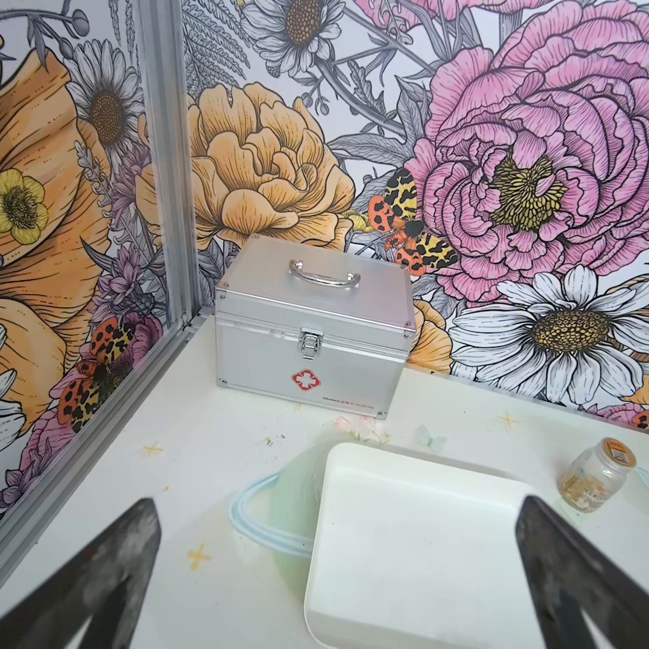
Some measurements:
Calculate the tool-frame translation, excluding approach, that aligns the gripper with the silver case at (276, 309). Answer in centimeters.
Shift 8.3 centimeters left and 11.0 centimeters down.

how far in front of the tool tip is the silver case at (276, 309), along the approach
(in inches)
About 13.4 inches, forward only.

